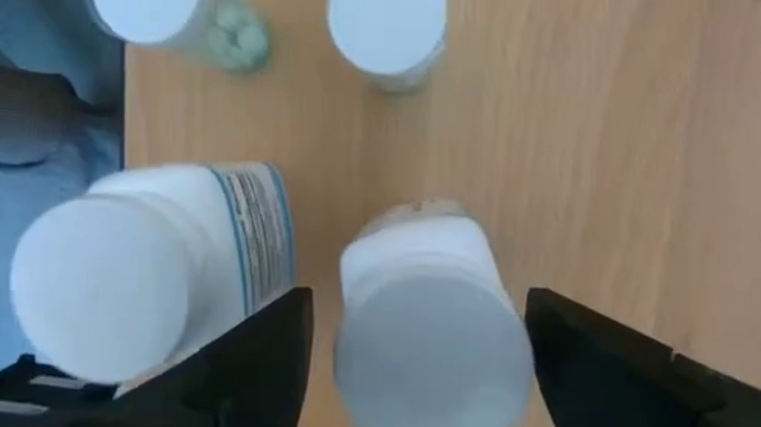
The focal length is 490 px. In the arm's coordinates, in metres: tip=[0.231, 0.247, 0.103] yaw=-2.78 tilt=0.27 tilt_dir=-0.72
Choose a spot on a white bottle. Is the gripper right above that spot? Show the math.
White bottle: at (433, 354)
Going straight down, the gripper lands at: (429, 305)
Error right in the picture ~ 0.001 m
Error up in the picture ~ -0.005 m
Picture right, in the arm's axes = (cos(yaw), sin(yaw)) = (cos(-2.78), sin(-2.78)) = (-0.935, -0.354)
Picture up, in the arm's axes = (-sin(yaw), cos(yaw)) = (0.354, -0.935)
Move = error right * picture right + error up * picture up = 0.001 * (-0.935, -0.354) + (-0.005) * (0.354, -0.935) = (-0.003, 0.004) m
Goal = tip + move = (0.231, 0.247) + (-0.003, 0.004) = (0.228, 0.251) m
Distance to move = sqrt((-0.003)**2 + 0.004**2) = 0.005 m
Lined up (within 0.02 m)? 0.005 < 0.02, so yes
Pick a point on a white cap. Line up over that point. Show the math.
White cap: at (102, 266)
Going straight down, the gripper lands at: (429, 305)
Error right in the picture ~ -0.064 m
Error up in the picture ~ 0.010 m
Picture right, in the arm's axes = (cos(yaw), sin(yaw)) = (cos(-2.78), sin(-2.78)) = (-0.935, -0.354)
Picture up, in the arm's axes = (-sin(yaw), cos(yaw)) = (0.354, -0.935)
Move = error right * picture right + error up * picture up = -0.064 * (-0.935, -0.354) + 0.010 * (0.354, -0.935) = (0.063, 0.013) m
Goal = tip + move = (0.231, 0.247) + (0.063, 0.013) = (0.294, 0.260) m
Distance to move = sqrt(0.063**2 + 0.013**2) = 0.064 m
Already lined up (within 0.02 m)? 0.064 >= 0.02, so no
